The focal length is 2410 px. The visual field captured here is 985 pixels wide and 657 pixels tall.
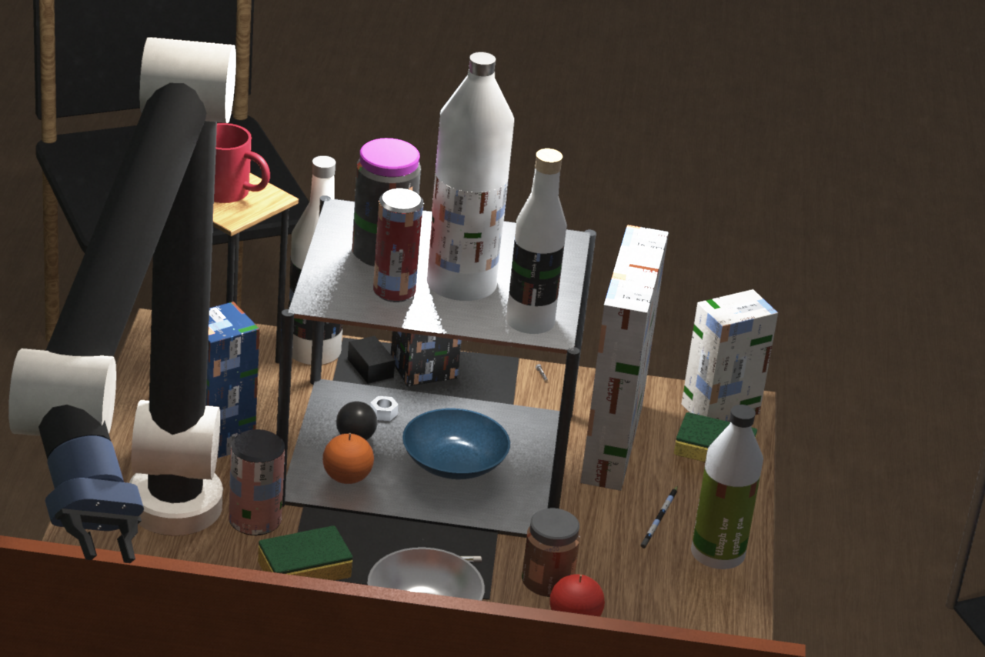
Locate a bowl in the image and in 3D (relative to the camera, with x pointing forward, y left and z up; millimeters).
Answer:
(455, 442), at (3178, 48, -151)

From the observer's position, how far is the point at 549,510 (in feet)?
9.64

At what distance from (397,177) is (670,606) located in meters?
0.62

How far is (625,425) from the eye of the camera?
3.08 m

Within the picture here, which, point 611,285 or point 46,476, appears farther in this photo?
point 46,476

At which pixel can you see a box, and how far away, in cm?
(729, 355), 321.5 cm

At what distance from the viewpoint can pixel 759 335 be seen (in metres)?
3.22

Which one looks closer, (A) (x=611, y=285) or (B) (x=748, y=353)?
(A) (x=611, y=285)

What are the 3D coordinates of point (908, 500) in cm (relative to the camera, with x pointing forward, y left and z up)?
(463.4, -80.1, -33.1)

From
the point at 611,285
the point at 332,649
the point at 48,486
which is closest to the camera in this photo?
the point at 332,649

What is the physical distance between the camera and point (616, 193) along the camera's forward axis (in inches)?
216.91

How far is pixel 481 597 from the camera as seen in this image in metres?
2.87

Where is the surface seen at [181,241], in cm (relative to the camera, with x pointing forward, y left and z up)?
(280.6, 36.2, 10.2)

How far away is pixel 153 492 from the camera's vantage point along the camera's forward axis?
117.57 inches

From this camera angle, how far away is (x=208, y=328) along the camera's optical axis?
3.04 metres

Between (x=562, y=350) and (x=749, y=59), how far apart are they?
337.4 cm

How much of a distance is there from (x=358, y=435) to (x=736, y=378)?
0.52 metres

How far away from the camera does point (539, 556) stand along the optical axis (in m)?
2.91

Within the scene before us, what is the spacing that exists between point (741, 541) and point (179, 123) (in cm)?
88.8
